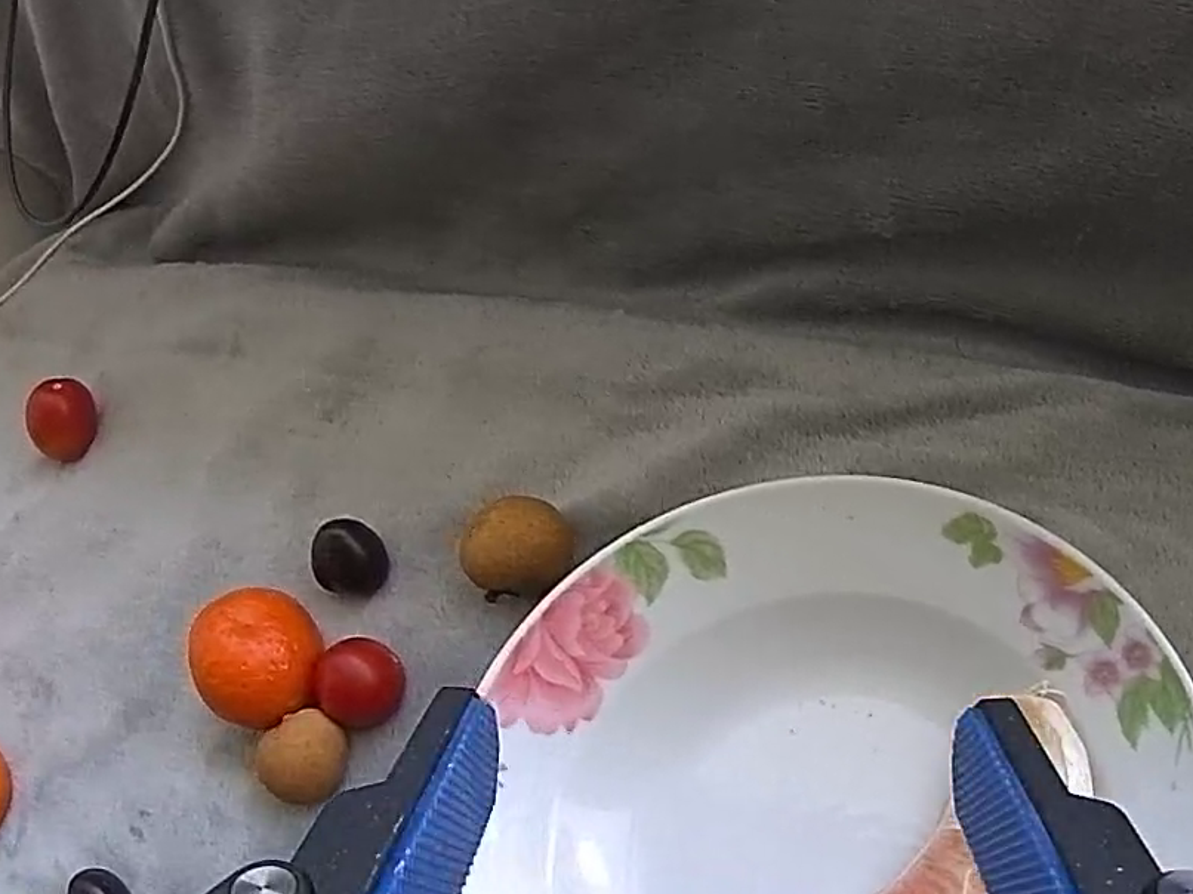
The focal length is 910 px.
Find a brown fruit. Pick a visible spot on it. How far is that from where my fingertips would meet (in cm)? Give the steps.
Where the fingertips would meet: at (726, 729), depth ≈ 12.9 cm
Brown fruit: at (518, 542), depth ≈ 23.2 cm
Forward = object depth - fingertip depth = 23.2 - 12.9 = 10.3 cm
Right of the fingertips ≈ -5.3 cm
Down from the fingertips ≈ -2.0 cm
Distance = √(forward² + right² + down²) = √(10.3² + (-5.3)² + (-2.0)²) = 11.8 cm
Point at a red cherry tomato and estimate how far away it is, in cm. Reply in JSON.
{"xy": [361, 683], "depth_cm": 22.5}
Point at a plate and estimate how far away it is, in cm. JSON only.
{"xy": [731, 703], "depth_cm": 22.2}
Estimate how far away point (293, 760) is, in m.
0.216
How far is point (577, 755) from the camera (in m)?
0.210
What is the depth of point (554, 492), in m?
0.262
